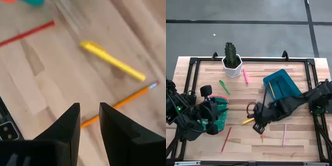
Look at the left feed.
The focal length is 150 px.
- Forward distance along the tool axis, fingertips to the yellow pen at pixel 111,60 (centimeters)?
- around 17.9 cm
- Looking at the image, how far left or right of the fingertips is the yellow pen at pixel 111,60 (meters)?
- right by 0.053 m
